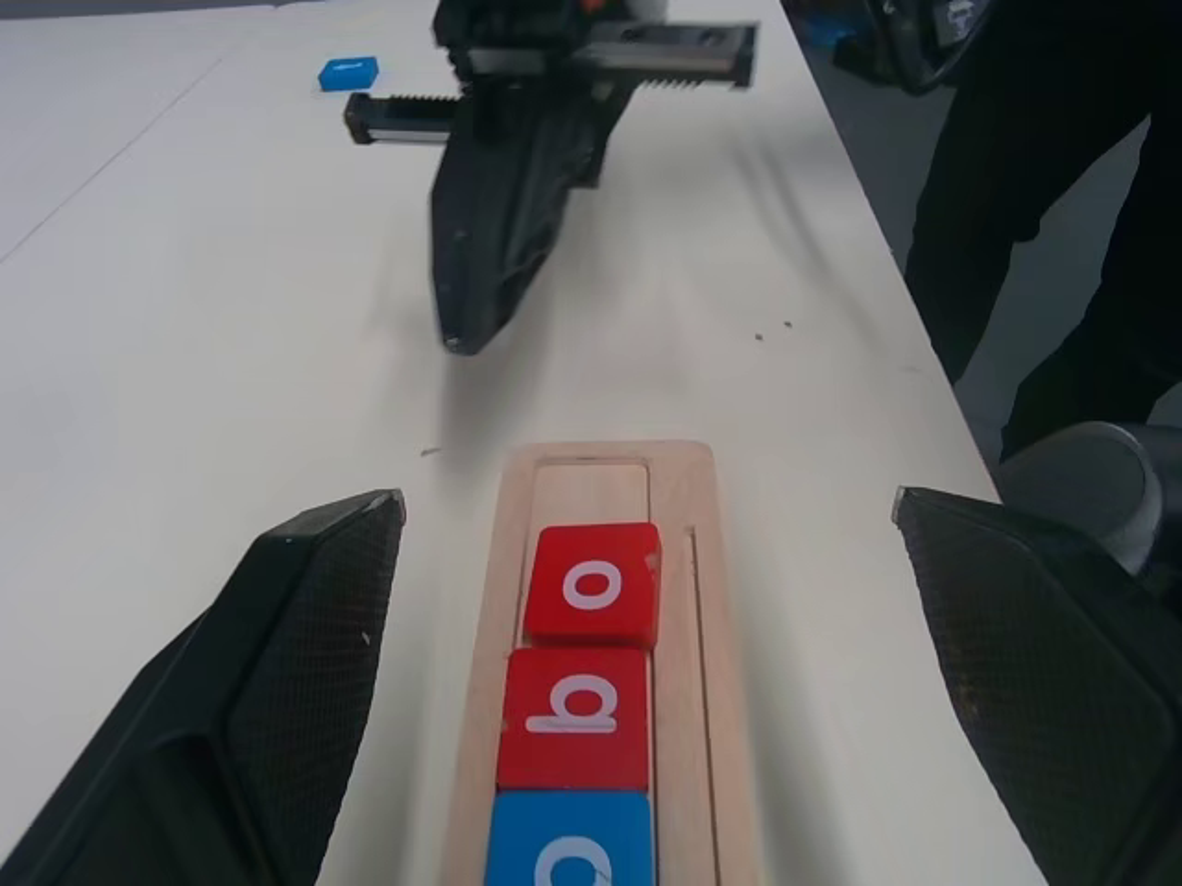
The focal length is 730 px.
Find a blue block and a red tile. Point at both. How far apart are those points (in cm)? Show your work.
Blue block: at (588, 838), depth ≈ 13.3 cm
Red tile: at (577, 702), depth ≈ 15.4 cm
Gap across the image ≈ 1.9 cm
Depth gap = 15.4 - 13.3 = 2.1 cm
Straight-line distance = √(gap across the image² + depth gap²) = √(1.9² + 2.1²) = 2.8 cm
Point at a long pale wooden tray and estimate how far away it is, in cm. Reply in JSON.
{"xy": [556, 484], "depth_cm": 20.9}
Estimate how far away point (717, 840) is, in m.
0.140
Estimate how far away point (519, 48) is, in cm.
17.7
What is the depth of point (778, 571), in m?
0.193
